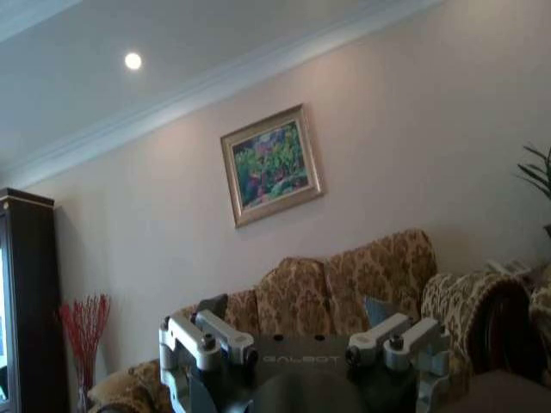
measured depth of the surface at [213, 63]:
99.4 inches.
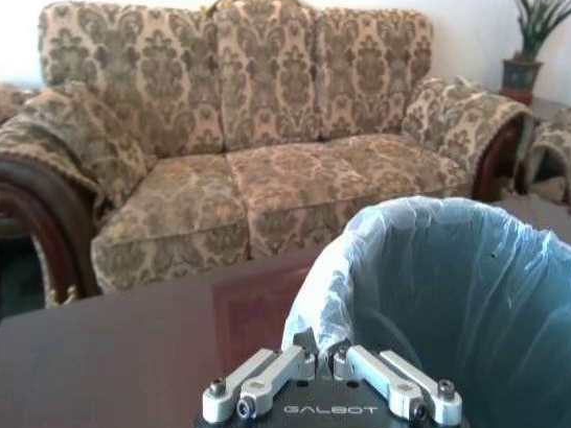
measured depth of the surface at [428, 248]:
11.8 inches.
